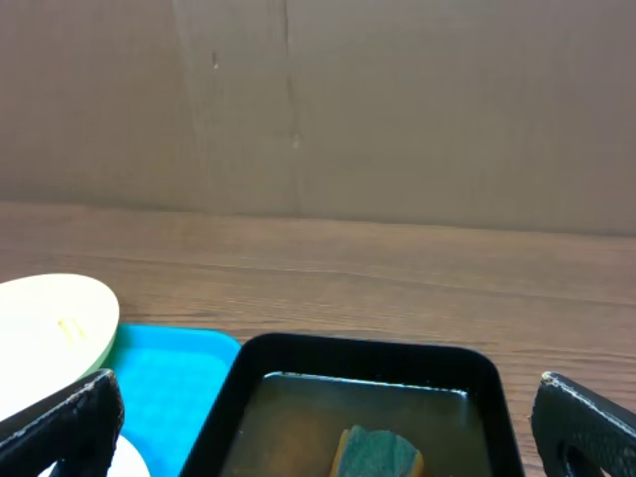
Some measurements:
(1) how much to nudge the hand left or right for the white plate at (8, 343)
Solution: Something like 28.3 cm to the left.
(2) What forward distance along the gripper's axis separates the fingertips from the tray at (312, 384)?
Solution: Around 19.0 cm to go.
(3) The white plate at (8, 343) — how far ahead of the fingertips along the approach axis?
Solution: The white plate at (8, 343): 23.1 cm.
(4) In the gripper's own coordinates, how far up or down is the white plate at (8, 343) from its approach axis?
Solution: Move the gripper 17.3 cm down.
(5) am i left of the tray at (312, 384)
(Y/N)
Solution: N
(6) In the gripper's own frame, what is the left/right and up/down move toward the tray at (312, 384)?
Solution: You'd move 1.1 cm to the left and 17.7 cm down.
